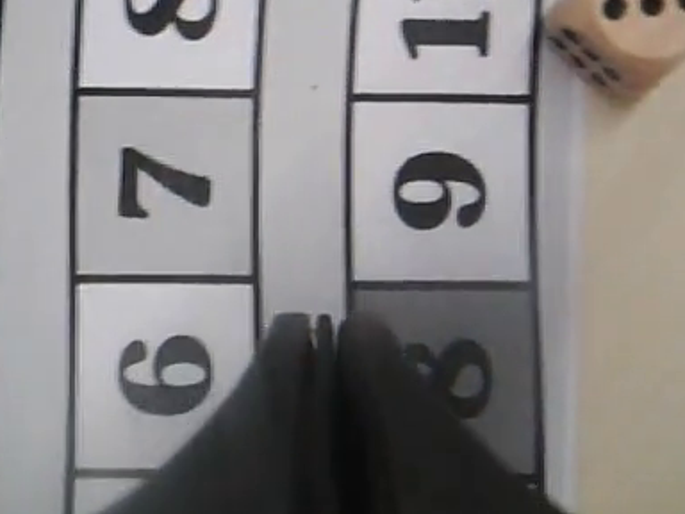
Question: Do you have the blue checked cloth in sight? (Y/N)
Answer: N

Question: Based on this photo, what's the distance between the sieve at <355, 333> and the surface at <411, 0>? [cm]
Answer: This photo doesn't show any sieve.

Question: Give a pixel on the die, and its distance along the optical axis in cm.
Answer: <635, 15>, 18.2 cm

